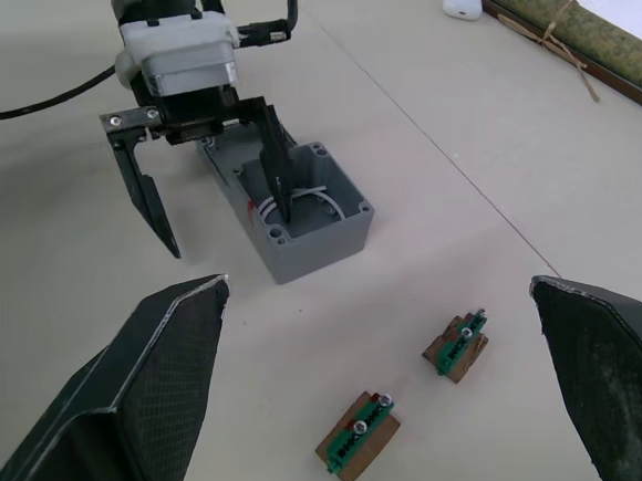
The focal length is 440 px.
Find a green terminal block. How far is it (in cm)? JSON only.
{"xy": [374, 411], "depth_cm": 23.3}
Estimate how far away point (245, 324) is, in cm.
27.9
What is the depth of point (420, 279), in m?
0.313
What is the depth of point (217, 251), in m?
0.307
